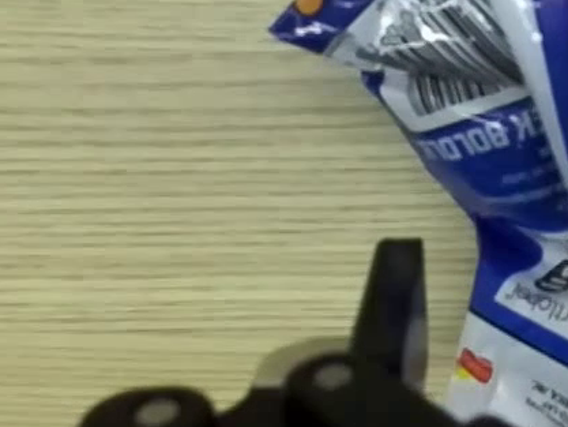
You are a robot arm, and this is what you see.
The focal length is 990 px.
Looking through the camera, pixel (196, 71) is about 9 in away.
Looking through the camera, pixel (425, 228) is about 9 in away.
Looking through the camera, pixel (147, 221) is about 10 in away.
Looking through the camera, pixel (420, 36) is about 7 in away.
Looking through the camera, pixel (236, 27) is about 9 in away.
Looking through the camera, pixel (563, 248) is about 8 in away.
